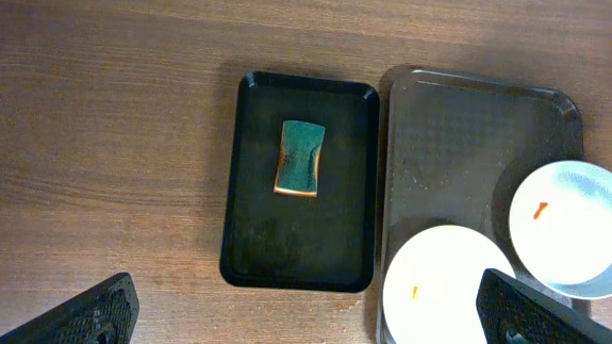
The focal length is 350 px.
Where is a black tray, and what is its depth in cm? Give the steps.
Location: (298, 245)
Edges: (296, 287), (307, 78)
Apparent size = sqrt((307 - 296)**2 + (287 - 78)**2) = 209 px
Actual size ~ 28.1 cm
Depth = focal length * actual size / apparent size = 350 * 28.1 / 209 = 47.1 cm
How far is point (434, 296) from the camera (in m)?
0.467
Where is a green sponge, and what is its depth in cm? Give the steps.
Location: (302, 133)
Edges: (294, 195), (303, 121)
Apparent size = sqrt((303 - 294)**2 + (195 - 121)**2) = 75 px
Actual size ~ 9.8 cm
Depth = focal length * actual size / apparent size = 350 * 9.8 / 75 = 45.7 cm
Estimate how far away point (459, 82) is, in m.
0.527
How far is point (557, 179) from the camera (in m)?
0.517
